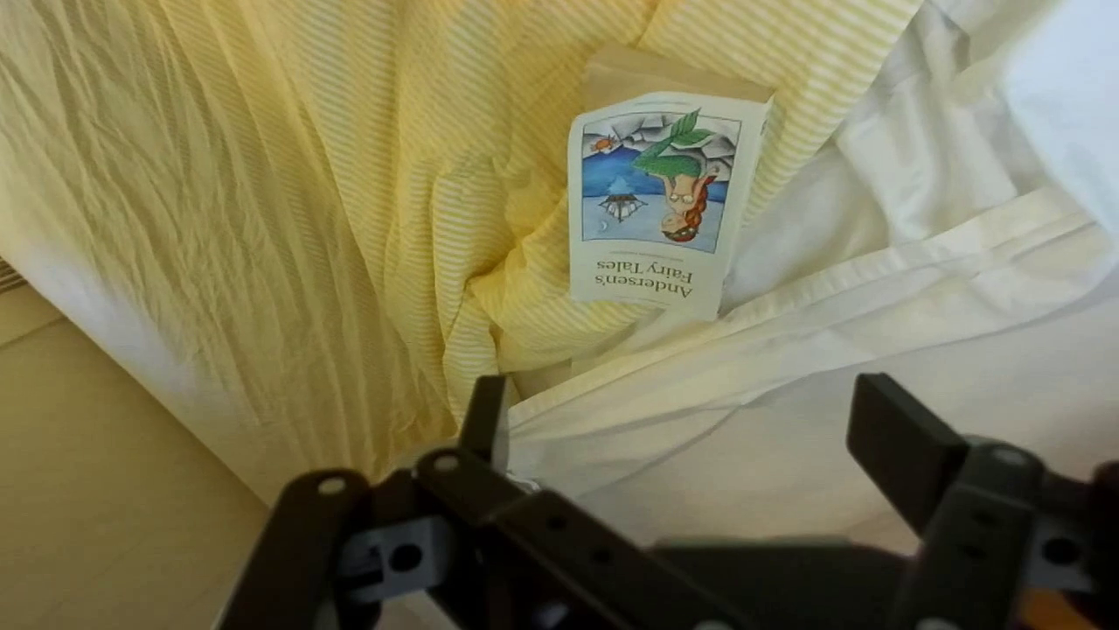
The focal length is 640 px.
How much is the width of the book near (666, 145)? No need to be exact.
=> ~13 centimetres
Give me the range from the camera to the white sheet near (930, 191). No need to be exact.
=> ~41 centimetres
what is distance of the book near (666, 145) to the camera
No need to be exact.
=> ~43 centimetres
